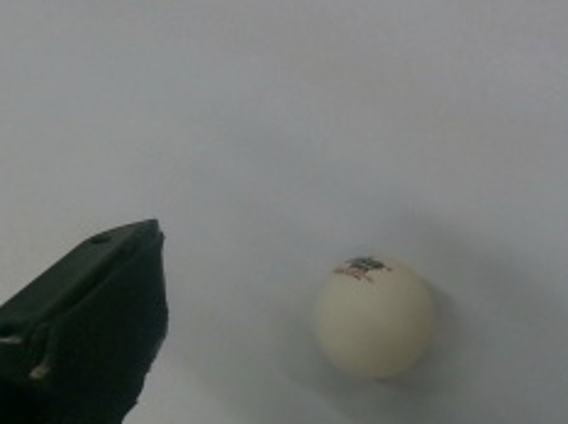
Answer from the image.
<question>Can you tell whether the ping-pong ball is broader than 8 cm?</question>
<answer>no</answer>
